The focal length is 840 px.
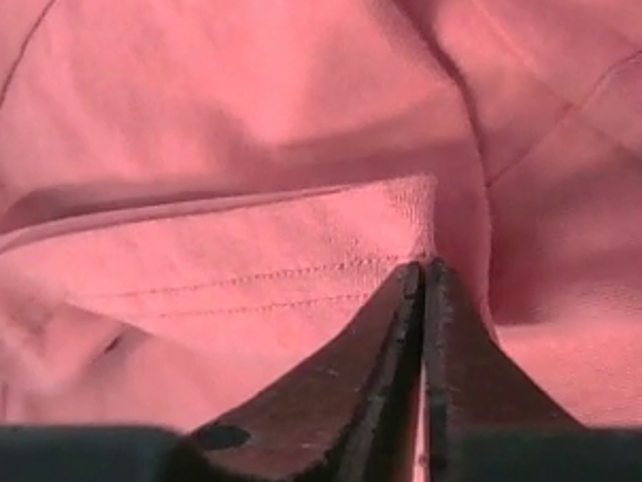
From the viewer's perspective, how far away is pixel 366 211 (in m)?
0.166

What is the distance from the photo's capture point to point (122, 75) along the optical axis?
0.204 metres

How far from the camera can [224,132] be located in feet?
0.625

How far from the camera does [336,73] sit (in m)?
0.160

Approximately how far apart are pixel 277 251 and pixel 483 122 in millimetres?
54

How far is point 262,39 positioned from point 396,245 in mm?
49

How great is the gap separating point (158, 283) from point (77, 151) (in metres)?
0.044

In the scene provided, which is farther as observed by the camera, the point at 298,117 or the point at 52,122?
the point at 52,122

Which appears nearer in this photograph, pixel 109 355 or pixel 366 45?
pixel 366 45

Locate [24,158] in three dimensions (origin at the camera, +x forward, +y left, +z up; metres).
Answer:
(0.243, 0.080, 0.023)

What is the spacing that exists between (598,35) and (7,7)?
15.6 cm

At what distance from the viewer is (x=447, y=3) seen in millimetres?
151

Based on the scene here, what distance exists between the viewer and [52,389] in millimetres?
284

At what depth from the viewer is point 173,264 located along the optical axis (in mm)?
204

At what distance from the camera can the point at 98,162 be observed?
0.726ft

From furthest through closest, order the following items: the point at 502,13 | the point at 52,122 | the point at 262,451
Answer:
the point at 52,122
the point at 502,13
the point at 262,451

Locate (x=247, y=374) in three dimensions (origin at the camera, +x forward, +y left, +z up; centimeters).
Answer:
(24.2, 2.0, -3.7)

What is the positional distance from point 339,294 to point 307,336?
0.051 feet

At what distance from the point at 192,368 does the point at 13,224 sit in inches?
2.63

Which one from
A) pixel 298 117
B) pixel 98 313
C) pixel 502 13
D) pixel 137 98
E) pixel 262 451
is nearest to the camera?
pixel 262 451

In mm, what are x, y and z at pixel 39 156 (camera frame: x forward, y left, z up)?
(238, 75, 23)

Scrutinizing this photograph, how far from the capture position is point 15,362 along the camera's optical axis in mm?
273

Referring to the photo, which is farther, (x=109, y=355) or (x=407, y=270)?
(x=109, y=355)
